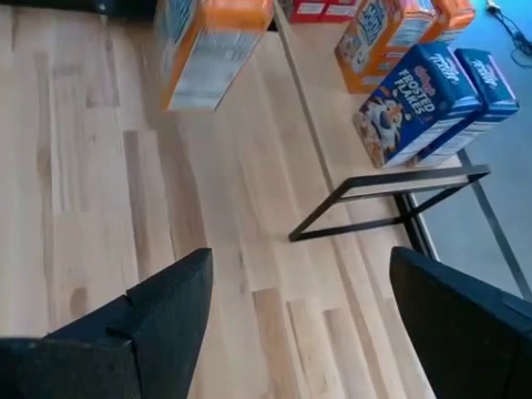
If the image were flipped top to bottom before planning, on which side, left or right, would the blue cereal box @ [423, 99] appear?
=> right
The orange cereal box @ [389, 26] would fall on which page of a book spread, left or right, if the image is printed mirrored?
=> left
